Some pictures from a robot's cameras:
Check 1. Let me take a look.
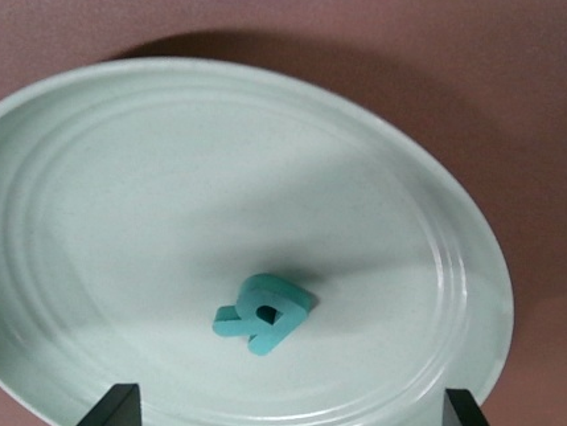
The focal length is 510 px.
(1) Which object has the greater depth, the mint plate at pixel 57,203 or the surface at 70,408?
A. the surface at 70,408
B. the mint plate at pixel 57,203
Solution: A
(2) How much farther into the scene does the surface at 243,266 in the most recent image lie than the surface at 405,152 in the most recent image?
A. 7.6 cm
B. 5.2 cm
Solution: B
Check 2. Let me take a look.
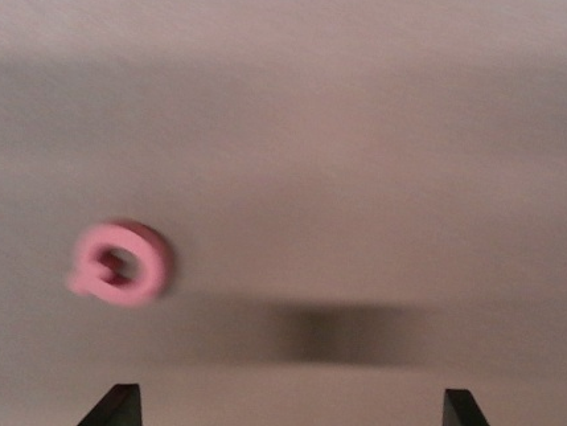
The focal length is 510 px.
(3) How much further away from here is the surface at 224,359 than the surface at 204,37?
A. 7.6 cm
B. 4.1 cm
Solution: B
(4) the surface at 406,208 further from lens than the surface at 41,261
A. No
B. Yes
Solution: A
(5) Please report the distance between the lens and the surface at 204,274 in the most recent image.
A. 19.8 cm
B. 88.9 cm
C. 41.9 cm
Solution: A
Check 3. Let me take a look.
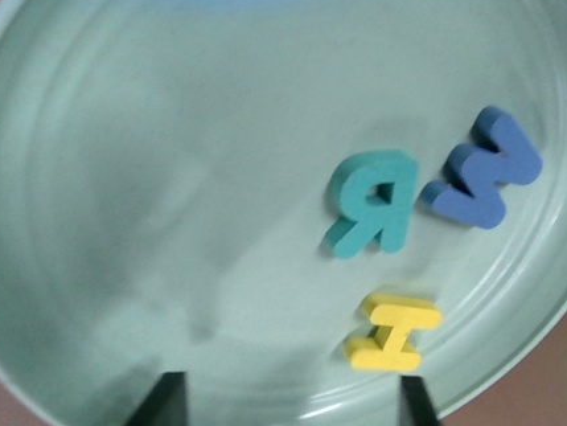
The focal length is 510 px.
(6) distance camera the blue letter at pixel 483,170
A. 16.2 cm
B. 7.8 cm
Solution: A
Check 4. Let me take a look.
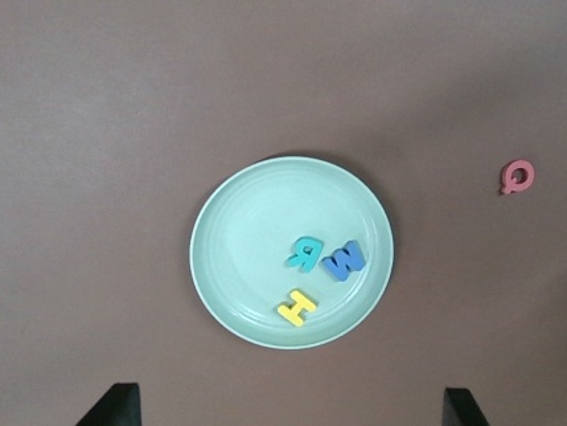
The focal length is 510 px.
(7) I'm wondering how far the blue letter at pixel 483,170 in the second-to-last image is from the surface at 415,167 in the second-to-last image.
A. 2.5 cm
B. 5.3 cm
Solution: A
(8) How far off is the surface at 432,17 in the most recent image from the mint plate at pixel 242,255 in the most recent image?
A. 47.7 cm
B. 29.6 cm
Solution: B
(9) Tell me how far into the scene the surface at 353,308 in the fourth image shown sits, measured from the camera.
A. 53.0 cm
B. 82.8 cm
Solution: A
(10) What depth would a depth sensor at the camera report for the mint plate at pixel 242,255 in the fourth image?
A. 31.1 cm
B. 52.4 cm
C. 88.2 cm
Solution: B
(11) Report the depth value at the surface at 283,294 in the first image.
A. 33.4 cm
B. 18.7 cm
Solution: B
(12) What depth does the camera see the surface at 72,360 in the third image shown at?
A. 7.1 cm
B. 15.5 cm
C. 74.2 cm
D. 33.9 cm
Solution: B
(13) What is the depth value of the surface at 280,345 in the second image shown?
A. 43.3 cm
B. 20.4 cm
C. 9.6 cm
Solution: B
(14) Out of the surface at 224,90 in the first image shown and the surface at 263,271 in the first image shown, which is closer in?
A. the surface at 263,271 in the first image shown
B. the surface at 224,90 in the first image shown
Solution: B
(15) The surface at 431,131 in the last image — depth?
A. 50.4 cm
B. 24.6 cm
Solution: A
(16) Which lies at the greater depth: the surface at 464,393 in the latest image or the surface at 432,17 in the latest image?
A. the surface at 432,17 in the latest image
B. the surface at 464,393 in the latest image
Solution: A
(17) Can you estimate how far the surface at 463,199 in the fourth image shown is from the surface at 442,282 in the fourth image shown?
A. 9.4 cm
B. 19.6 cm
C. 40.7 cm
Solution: A
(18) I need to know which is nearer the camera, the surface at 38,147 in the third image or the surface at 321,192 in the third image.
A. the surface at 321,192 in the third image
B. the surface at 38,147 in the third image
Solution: B
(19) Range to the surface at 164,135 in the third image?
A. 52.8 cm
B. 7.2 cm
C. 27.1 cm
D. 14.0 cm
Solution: D
